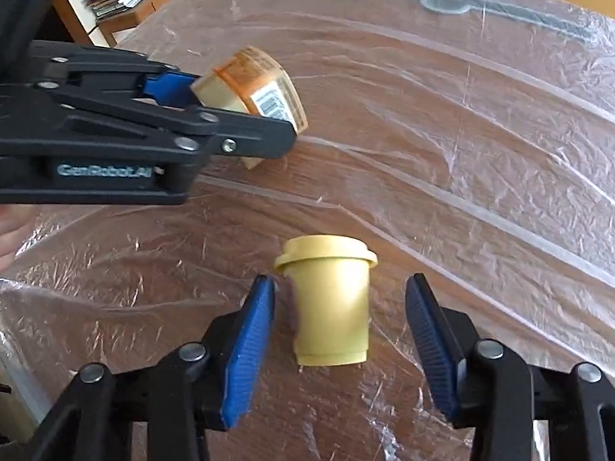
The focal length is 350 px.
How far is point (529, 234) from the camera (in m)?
0.138
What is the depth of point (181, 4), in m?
0.336
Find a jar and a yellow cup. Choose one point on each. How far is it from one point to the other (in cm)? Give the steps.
Jar: at (257, 87), depth ≈ 13.6 cm
Yellow cup: at (331, 302), depth ≈ 10.5 cm
Difference across the image ≈ 8.5 cm
Depth difference = 13.6 - 10.5 = 3.1 cm
Total distance = √(difference across the image² + depth difference²) = √(8.5² + 3.1²) = 9.0 cm
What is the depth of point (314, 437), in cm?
10.8
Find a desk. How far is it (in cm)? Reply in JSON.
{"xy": [527, 160], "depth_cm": 15.8}
